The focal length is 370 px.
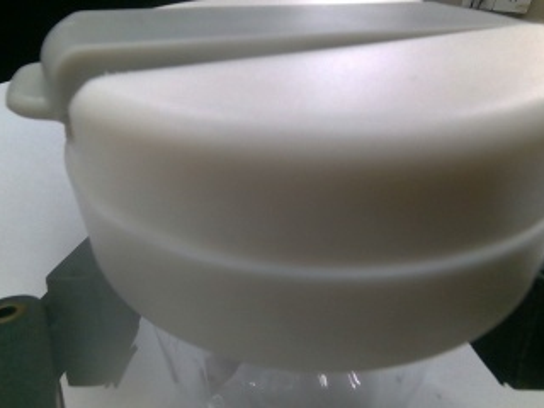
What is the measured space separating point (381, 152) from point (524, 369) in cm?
6.3

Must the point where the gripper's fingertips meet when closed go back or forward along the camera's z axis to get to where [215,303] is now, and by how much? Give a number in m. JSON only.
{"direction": "back", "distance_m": 0.060}

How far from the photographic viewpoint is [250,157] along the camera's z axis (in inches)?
1.73

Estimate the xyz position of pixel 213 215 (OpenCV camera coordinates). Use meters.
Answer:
(-0.008, 0.001, 0.047)

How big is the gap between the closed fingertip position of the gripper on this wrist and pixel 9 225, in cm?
16.7

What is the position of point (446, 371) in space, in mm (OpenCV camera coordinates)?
(63, 60, 135)

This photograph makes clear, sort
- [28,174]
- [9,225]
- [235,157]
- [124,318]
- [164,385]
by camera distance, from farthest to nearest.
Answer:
[28,174] > [9,225] > [164,385] > [124,318] > [235,157]

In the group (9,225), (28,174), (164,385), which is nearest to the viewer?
(164,385)

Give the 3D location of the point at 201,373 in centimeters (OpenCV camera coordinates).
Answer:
(-2.5, 6.1, 13.1)

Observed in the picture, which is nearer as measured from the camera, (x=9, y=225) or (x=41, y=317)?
(x=41, y=317)

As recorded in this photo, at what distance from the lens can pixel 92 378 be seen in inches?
2.90

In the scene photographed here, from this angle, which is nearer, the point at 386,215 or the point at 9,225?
the point at 386,215

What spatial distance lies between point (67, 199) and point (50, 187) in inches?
0.81

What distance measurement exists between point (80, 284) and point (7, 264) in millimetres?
139

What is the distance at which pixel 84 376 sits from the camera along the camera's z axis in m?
0.073

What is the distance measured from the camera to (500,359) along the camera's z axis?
81mm

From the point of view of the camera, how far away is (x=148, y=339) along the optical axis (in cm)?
14.1

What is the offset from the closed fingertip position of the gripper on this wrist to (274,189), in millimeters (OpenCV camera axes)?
(-4, -8, -68)

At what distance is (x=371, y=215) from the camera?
1.83 inches

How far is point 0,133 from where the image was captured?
0.280 m

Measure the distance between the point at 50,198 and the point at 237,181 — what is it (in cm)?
21.1

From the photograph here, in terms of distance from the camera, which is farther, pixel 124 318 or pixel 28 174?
pixel 28 174

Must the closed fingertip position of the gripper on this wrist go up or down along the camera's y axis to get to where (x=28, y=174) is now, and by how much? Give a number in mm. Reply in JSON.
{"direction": "up", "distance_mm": 26}

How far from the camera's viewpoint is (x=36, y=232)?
18.9 cm

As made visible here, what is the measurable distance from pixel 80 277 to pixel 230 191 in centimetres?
4.0

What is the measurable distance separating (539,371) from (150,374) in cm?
11.4

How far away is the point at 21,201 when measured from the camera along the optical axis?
210 millimetres
